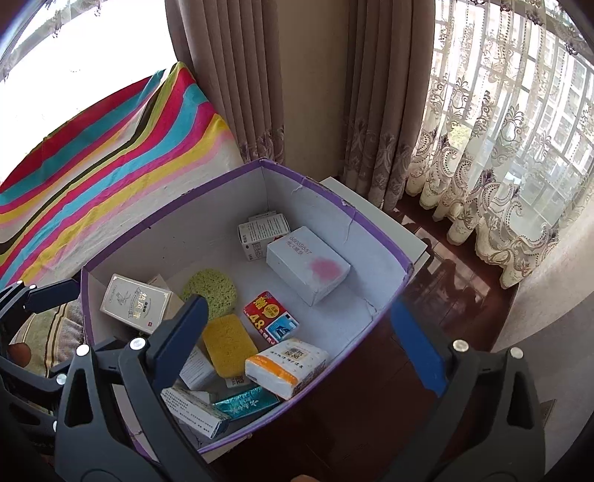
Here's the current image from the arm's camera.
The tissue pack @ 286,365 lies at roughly 7.4 inches from the camera.
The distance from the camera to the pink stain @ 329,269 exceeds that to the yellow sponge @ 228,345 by 2.6 inches.
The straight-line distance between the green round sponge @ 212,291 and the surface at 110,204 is 8.6 inches.
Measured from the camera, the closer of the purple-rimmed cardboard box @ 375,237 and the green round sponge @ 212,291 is the purple-rimmed cardboard box.
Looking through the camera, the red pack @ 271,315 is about 9.6 inches away.
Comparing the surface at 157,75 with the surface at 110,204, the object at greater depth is the surface at 157,75.
